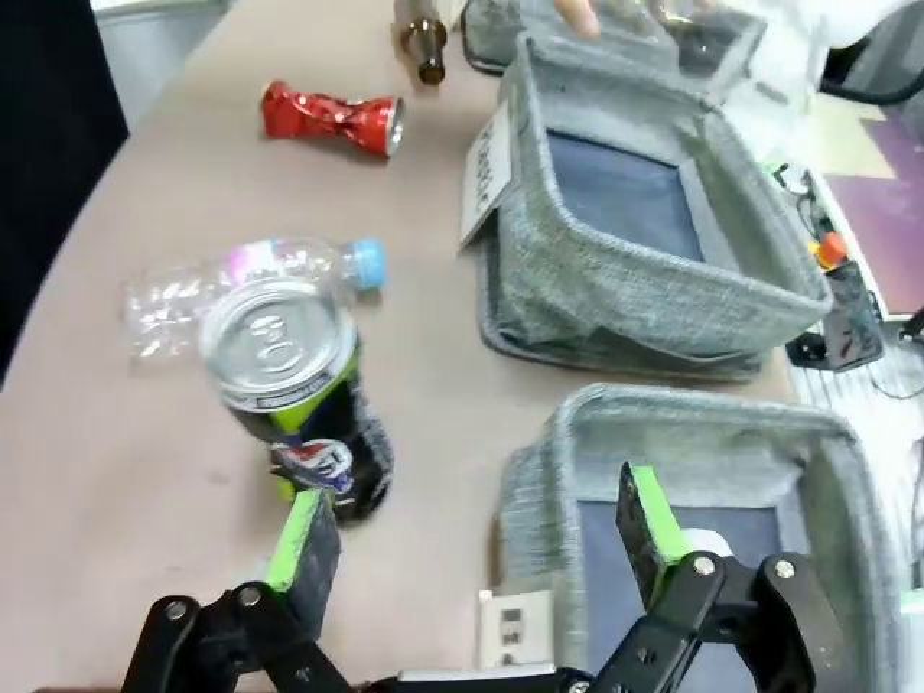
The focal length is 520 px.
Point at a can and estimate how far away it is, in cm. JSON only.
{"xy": [277, 340], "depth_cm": 17.4}
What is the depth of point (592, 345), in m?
0.33
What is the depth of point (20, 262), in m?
0.32
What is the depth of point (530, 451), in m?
0.28
